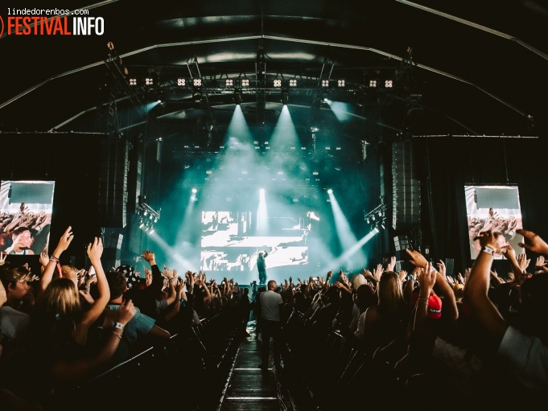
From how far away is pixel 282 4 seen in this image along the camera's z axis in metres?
12.4

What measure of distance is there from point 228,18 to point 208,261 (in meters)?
11.4

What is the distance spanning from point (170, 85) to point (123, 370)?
12546 millimetres

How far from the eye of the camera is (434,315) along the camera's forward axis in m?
2.73

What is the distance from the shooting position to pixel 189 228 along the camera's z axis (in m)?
21.4

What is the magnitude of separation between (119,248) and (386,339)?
40.5 ft

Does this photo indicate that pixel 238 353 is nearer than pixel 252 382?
No

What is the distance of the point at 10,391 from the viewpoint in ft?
6.51

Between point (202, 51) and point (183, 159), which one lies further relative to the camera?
point (183, 159)

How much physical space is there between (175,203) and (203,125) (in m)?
4.81

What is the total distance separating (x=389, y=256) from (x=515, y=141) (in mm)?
6195

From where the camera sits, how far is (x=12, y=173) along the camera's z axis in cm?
1444

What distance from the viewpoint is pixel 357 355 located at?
334 centimetres

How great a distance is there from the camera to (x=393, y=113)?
55.7 feet

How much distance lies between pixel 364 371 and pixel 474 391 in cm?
94

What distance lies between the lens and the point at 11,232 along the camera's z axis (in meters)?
13.6

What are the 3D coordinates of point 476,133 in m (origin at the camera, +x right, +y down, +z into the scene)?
(8.04, -2.84, 16.26)

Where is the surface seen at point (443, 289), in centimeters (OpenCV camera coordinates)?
(113, 56, 273)

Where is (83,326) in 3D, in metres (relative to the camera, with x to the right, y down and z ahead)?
(-1.26, 0.80, 2.64)

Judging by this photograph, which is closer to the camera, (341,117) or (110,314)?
(110,314)

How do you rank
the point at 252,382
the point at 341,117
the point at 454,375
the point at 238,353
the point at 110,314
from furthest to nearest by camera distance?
the point at 341,117 → the point at 238,353 → the point at 252,382 → the point at 110,314 → the point at 454,375

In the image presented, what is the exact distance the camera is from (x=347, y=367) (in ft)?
11.5

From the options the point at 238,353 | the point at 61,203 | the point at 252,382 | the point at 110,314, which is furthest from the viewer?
the point at 61,203
